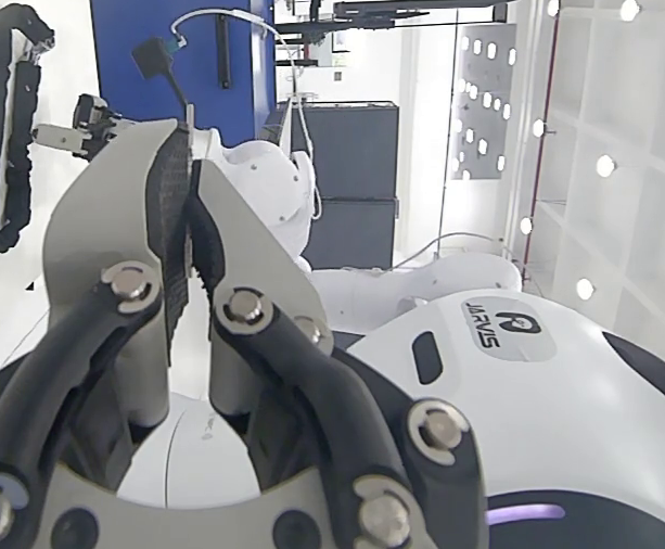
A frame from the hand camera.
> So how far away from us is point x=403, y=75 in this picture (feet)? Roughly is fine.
22 feet
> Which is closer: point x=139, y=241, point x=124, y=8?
point x=139, y=241
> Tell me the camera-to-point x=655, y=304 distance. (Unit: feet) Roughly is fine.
19 feet
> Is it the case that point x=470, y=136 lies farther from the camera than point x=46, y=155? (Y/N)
Y
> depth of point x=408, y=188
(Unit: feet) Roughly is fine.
24 feet
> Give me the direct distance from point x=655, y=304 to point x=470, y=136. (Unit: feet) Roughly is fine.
9 feet
